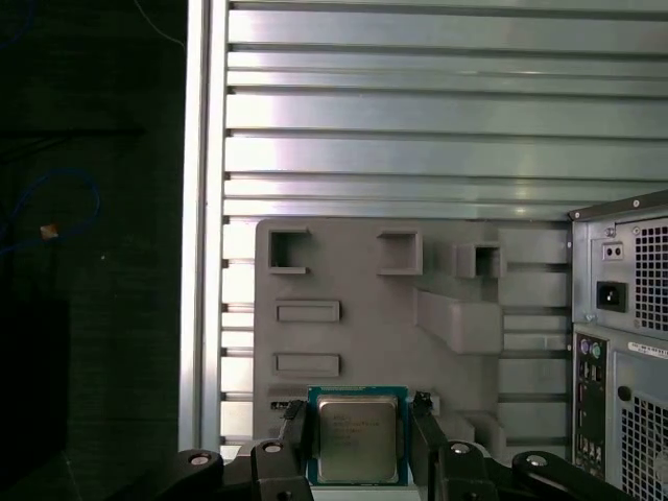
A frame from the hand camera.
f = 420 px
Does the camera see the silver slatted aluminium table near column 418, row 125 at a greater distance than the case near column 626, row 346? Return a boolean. true
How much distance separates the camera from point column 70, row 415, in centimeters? Roughly 120.8 centimeters.
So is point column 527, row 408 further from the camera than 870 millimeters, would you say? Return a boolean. false
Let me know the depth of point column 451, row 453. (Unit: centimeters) The depth is 10.8 centimeters.
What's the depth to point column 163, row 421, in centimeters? 120.5 centimeters, roughly.
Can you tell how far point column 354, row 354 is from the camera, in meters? I'd estimate 0.368 meters.
